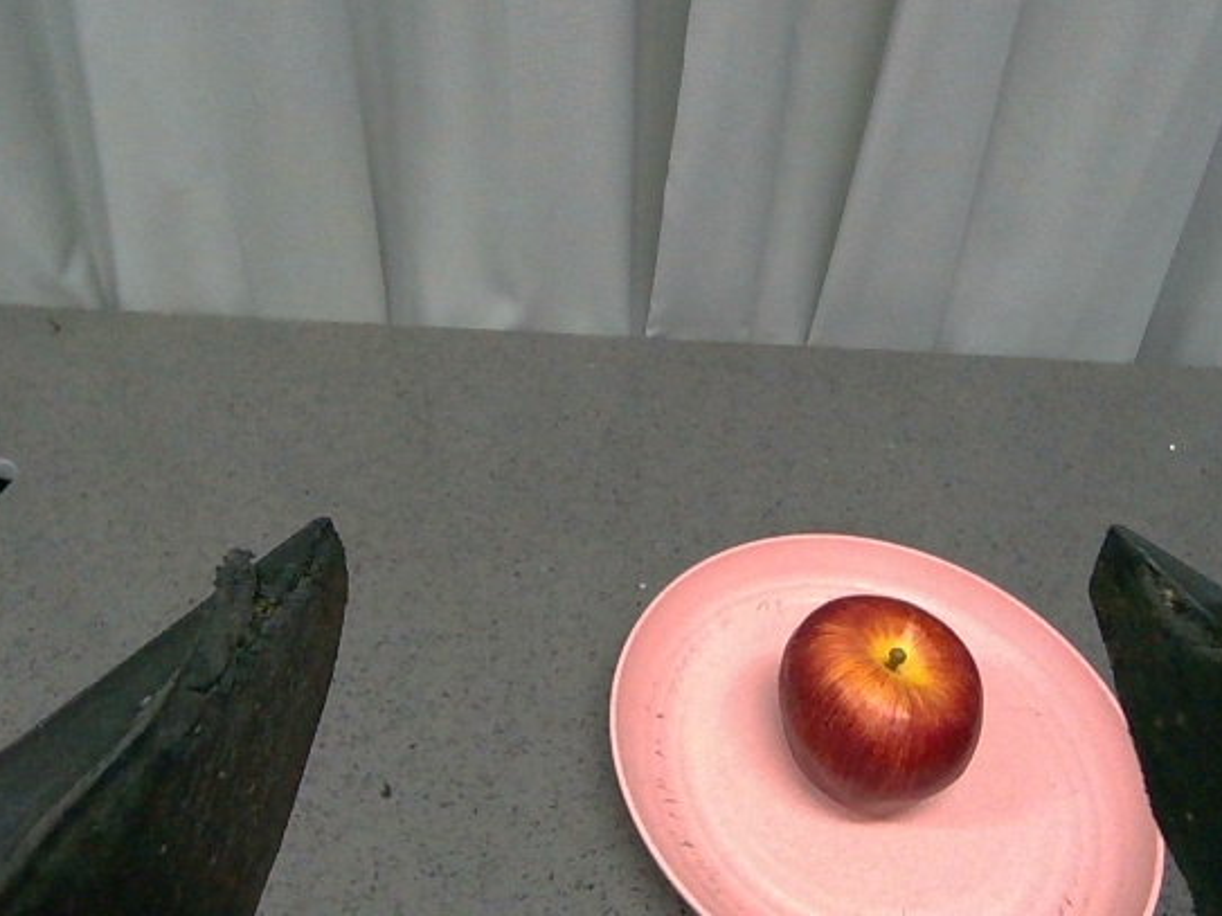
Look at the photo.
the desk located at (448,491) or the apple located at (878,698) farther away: desk
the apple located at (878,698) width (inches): 3.0
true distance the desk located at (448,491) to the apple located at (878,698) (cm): 28.4
